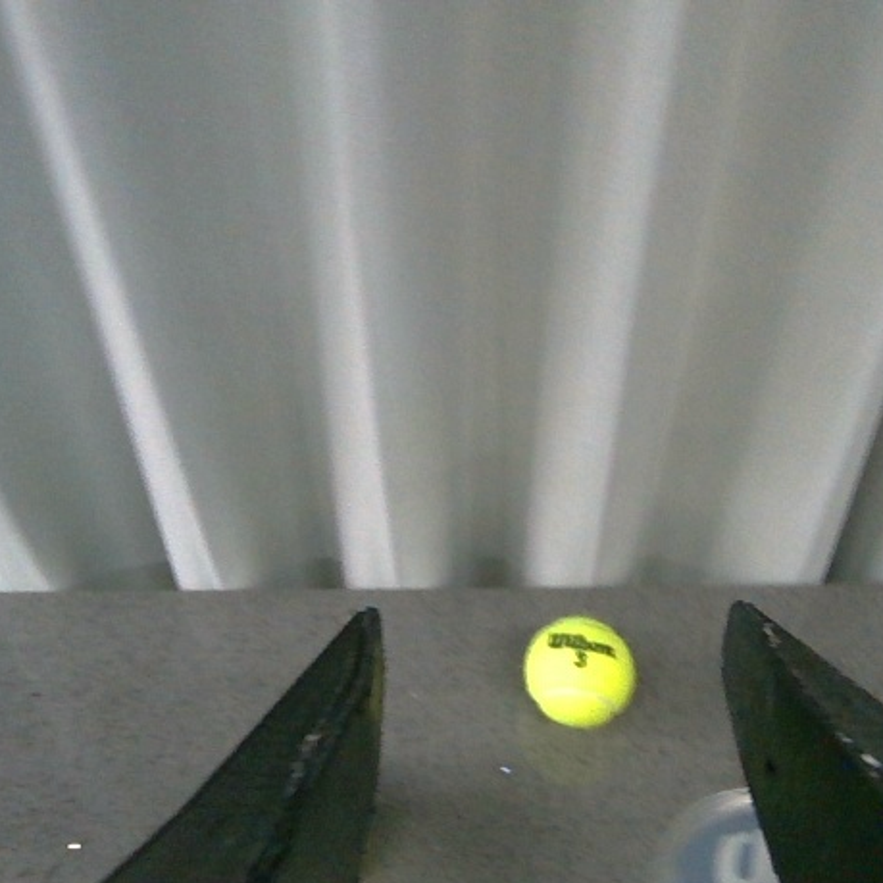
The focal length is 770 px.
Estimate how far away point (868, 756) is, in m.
0.070
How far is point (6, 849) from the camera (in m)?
0.424
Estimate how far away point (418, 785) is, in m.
0.468
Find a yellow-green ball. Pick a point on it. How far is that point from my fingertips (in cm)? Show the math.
Where the fingertips would meet: pixel (539, 634), depth ~ 10.2 cm
Yellow-green ball: pixel (578, 662), depth ~ 47.4 cm
Ahead = object depth - fingertip depth = 47.4 - 10.2 = 37.2 cm
Right of the fingertips ~ 5.6 cm
Down from the fingertips ~ 9.6 cm
Straight-line distance = sqrt(ahead**2 + right**2 + down**2) = sqrt(37.2**2 + 5.6**2 + 9.6**2) = 38.8 cm
